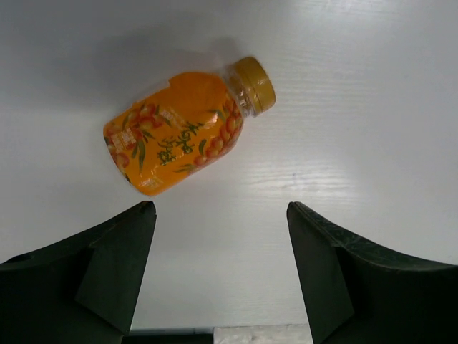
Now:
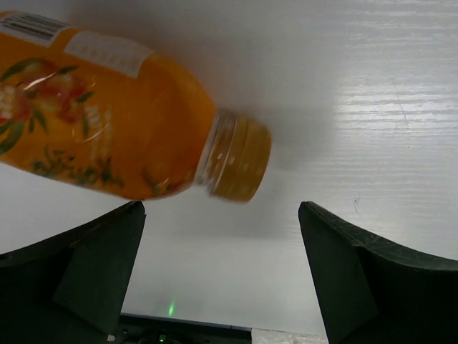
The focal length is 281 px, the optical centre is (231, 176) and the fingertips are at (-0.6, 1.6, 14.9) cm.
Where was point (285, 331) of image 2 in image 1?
[246, 325]
